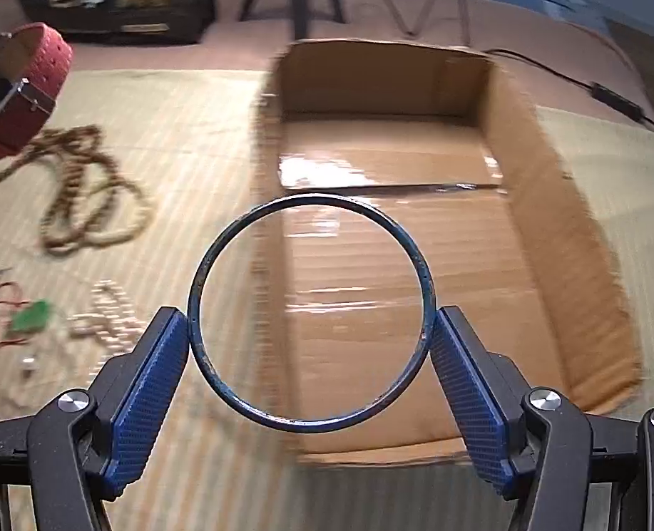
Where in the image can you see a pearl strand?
(105, 321)

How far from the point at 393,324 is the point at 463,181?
4.71 inches

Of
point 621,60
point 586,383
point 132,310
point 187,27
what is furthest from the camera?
point 621,60

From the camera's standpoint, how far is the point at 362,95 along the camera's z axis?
1.011 ft

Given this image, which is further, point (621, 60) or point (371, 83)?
point (621, 60)

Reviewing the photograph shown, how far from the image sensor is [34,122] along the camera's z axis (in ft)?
0.404

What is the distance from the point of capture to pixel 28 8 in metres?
0.341

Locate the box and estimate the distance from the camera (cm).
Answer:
(568, 239), 22.7 cm

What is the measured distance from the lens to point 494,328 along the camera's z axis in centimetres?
23.5

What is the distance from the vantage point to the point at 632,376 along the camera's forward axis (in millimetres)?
166

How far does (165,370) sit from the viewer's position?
9.5 cm

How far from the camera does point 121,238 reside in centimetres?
25.3

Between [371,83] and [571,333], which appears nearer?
[571,333]

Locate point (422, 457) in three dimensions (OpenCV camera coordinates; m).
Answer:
(0.034, 0.070, 0.145)

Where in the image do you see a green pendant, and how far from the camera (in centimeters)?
(26,317), 21.8 centimeters

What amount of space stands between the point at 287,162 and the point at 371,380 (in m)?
0.154

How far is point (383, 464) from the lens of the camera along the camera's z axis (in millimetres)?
144

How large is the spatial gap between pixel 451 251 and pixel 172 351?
201 mm

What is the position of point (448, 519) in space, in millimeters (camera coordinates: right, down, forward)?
(60, 128, 186)

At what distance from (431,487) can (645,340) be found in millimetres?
178

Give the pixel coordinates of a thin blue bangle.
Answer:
[308, 217]
